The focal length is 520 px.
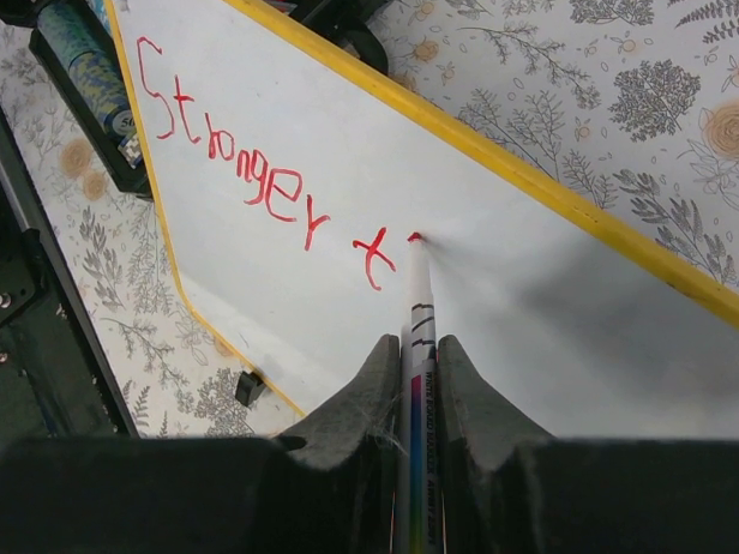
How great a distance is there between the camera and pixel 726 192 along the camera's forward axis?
32.6 cm

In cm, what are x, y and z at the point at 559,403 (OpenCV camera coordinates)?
(7.1, 4.7, 18.6)

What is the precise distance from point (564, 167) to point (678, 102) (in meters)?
0.09

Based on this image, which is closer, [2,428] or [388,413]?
[388,413]

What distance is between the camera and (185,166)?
0.30 m

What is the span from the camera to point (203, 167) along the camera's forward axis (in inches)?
11.11

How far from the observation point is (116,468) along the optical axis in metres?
0.03

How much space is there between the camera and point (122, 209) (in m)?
0.51

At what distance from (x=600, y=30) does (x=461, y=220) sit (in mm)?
296

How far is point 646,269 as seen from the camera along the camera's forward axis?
5.21 inches

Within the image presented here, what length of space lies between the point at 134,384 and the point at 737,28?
0.55 metres

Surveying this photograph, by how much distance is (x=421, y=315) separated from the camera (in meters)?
0.15

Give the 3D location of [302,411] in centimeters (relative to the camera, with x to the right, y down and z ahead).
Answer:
(-4.8, 9.9, 38.4)

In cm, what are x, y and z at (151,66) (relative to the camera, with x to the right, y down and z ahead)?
(-10.4, -10.2, 26.2)

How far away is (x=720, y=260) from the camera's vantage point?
1.056 ft

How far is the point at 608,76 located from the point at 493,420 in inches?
14.38

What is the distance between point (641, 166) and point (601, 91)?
64 millimetres

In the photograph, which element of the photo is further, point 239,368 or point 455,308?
point 239,368

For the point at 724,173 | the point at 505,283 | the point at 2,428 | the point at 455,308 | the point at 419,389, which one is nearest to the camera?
the point at 419,389

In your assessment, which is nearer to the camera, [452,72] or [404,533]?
[404,533]

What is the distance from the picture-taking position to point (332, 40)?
41.1 cm

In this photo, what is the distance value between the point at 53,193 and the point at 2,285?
10.1 centimetres

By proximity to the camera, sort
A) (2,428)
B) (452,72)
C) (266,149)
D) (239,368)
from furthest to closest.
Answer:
(2,428), (239,368), (452,72), (266,149)
